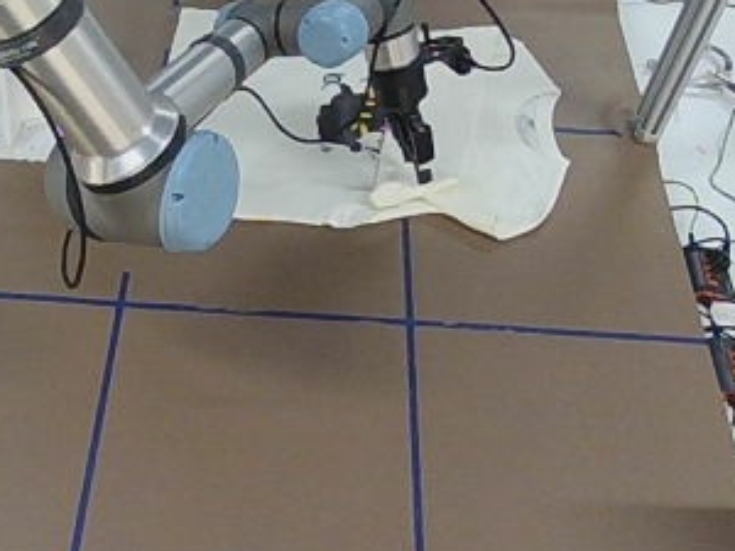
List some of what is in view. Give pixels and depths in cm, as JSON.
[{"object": "small black electronics board", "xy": [709, 265], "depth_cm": 137.3}, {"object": "white reacher grabber stick", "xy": [714, 64], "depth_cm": 170.9}]
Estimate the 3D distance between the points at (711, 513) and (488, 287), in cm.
40.1
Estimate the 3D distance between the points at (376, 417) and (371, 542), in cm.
16.8
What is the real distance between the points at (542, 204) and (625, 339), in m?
0.252
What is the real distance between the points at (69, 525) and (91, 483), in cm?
5.8
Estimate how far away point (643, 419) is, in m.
1.151
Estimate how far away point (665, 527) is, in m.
1.063
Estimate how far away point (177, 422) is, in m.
1.146
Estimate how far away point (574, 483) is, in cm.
109.6
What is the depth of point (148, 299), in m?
1.258
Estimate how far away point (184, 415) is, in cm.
115.0
